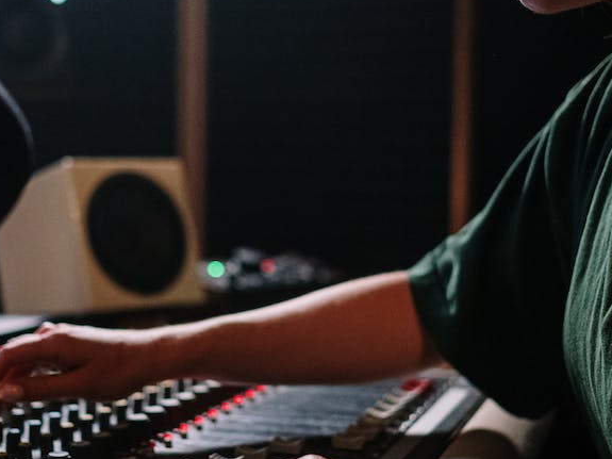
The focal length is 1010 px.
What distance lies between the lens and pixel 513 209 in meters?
1.14

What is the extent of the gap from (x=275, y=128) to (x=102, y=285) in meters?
0.99

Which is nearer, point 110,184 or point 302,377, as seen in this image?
point 302,377

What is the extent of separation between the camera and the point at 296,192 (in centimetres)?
249

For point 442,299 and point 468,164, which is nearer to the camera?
point 442,299

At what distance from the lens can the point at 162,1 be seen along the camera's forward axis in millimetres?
2473

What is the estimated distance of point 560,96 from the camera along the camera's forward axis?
230 cm

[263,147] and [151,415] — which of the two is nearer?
[151,415]

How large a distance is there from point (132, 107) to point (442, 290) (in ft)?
4.85

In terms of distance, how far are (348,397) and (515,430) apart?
18cm

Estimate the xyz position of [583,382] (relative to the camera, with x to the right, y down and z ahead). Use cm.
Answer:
(27, 15, 97)

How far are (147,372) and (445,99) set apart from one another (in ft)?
4.96

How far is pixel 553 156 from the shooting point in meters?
1.11

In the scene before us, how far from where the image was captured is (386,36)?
95.0 inches

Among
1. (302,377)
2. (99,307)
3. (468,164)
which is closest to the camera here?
(302,377)

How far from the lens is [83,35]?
239 centimetres

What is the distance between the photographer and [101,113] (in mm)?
2430

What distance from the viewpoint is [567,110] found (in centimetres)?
112

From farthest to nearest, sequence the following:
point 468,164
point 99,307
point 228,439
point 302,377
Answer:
point 468,164 → point 99,307 → point 302,377 → point 228,439

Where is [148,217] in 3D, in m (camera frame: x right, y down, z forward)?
(-0.27, -0.02, 1.71)

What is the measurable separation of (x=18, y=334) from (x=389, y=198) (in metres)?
1.29

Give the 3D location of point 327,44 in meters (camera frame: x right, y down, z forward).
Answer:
(0.05, -0.45, 2.46)

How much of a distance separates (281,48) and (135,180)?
0.88 metres
